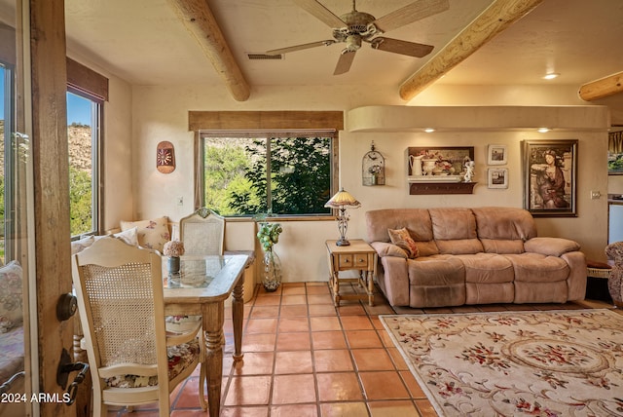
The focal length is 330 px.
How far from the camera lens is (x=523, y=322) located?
3.15 m

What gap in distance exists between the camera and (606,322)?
3.15 m

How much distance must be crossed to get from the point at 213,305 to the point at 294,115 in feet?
10.6

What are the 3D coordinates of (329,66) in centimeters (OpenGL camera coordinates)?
(21, 165, -381)

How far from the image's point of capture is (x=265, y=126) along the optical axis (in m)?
4.41

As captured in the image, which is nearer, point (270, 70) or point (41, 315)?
point (41, 315)

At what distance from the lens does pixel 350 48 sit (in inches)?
89.3

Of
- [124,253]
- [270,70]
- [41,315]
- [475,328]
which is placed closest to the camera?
[41,315]

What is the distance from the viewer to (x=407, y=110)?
4.18 m

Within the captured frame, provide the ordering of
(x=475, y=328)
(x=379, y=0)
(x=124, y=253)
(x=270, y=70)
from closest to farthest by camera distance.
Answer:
1. (x=124, y=253)
2. (x=379, y=0)
3. (x=475, y=328)
4. (x=270, y=70)

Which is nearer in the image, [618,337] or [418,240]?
[618,337]

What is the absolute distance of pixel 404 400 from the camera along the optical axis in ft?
6.73

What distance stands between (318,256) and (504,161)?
9.60ft

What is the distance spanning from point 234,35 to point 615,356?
4124mm

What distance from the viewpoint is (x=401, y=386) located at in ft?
7.22

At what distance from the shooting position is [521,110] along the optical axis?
4.24 m

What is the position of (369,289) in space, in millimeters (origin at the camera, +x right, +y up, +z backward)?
(651, -914, -3676)

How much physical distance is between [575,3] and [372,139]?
2.41m

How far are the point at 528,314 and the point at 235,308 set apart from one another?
9.72 feet

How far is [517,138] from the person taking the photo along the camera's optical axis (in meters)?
4.58

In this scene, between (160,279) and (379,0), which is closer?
(160,279)

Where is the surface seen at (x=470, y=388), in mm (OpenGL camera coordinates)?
(1044, -1179, -2145)

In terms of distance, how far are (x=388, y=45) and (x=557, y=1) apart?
1.36 metres
